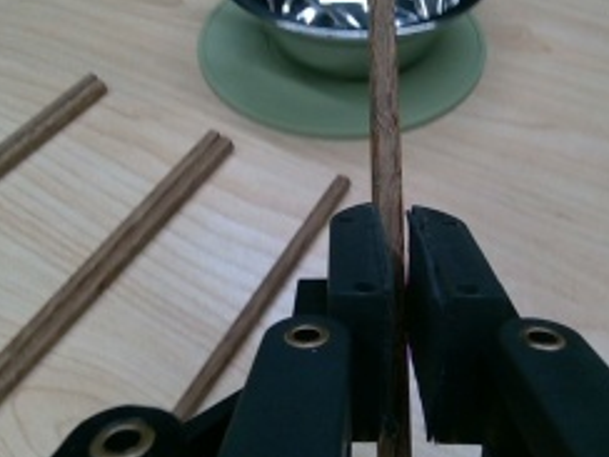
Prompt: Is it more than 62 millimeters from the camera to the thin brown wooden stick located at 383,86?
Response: yes

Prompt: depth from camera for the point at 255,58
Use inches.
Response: The point at 255,58 sits about 11.7 inches away.

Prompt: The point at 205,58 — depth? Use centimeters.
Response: 30.1 centimeters.

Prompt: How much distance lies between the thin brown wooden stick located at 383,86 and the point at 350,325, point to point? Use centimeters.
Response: Straight line: 6.9 centimeters.

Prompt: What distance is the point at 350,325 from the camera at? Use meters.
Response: The point at 350,325 sits about 0.076 meters away.

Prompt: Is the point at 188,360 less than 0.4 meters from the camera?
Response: yes

